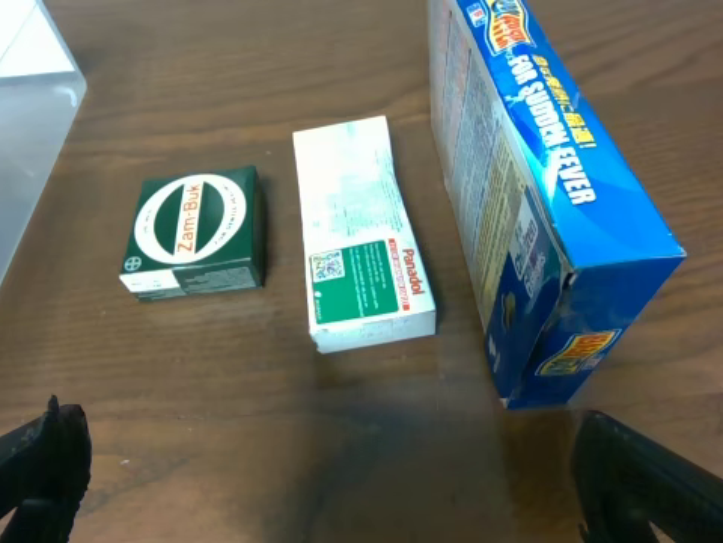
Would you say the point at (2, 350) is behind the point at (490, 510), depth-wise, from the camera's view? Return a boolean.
true
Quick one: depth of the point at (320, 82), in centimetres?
32.3 centimetres
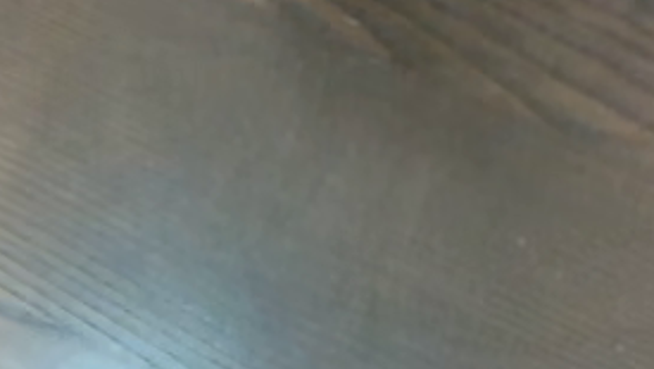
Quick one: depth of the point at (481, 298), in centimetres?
37.8 centimetres
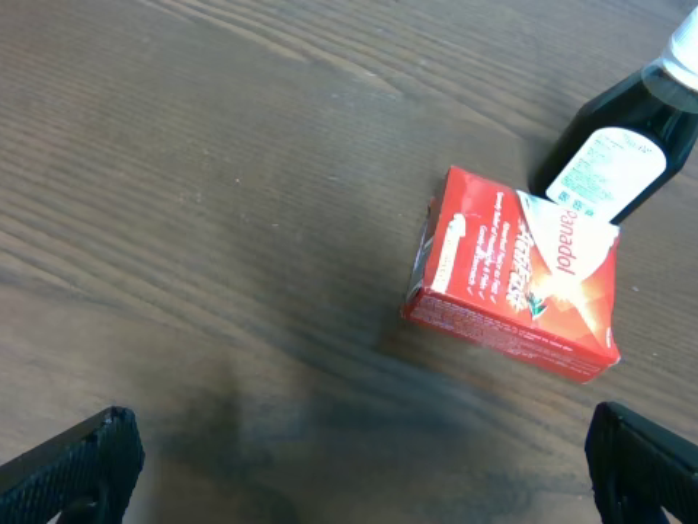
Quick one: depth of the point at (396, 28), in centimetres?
32.3 centimetres
